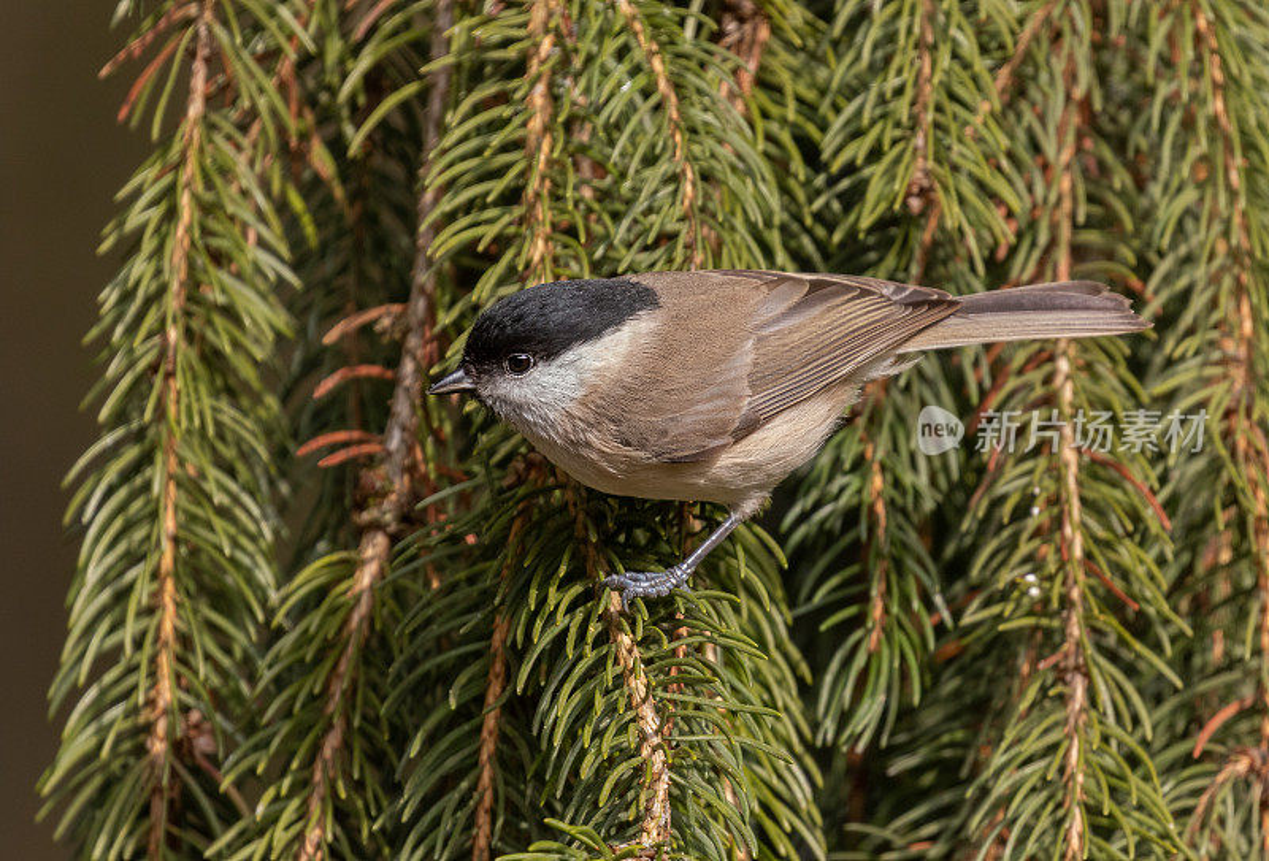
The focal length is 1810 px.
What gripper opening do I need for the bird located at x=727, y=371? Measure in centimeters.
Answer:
My estimate is 4.1 cm.
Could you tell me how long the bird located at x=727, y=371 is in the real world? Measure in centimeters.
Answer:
Around 11.4 cm long.
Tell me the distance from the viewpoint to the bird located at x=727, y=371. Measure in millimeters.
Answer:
Its depth is about 305 mm.
